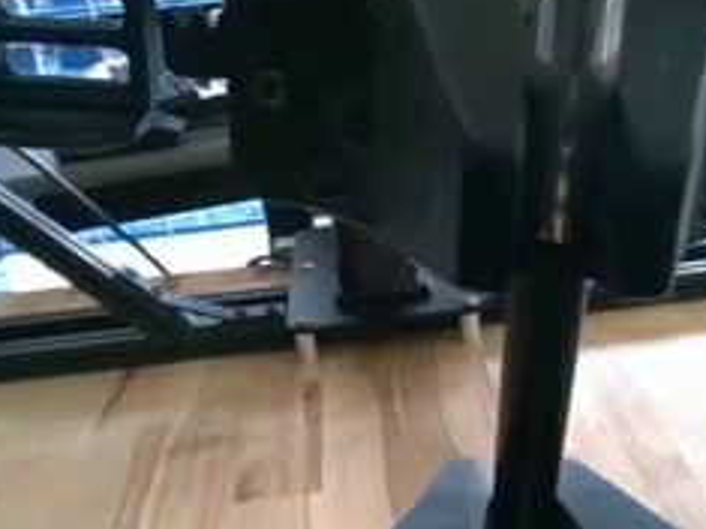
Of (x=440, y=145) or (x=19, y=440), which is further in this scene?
(x=19, y=440)

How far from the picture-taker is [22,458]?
21.48 inches

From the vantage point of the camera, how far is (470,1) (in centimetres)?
8.5

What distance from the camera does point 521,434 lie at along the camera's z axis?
9.0 centimetres

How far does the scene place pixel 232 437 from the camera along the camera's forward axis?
53.8 cm

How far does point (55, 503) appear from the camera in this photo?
0.495 meters

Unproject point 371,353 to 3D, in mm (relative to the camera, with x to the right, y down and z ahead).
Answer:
(13, 58, 628)

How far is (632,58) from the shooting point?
77mm

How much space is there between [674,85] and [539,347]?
2.5 centimetres

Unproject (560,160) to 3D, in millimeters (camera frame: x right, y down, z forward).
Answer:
(17, -8, 78)

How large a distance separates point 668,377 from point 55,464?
0.344 metres

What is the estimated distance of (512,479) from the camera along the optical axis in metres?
0.092

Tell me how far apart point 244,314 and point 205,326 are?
27 mm

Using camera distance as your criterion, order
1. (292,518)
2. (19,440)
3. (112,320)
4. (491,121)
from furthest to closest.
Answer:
(112,320) > (19,440) > (292,518) > (491,121)

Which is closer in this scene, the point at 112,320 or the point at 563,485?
the point at 563,485

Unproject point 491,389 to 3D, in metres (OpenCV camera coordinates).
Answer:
(0.081, 0.072, 0.555)

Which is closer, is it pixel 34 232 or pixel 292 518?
pixel 292 518

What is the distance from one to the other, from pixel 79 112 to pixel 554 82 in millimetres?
95

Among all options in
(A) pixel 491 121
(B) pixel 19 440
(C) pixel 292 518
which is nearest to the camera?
(A) pixel 491 121

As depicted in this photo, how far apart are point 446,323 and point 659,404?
167 millimetres

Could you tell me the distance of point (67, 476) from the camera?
1.708 feet

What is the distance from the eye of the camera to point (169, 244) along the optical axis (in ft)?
3.031

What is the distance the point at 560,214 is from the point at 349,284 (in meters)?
0.575
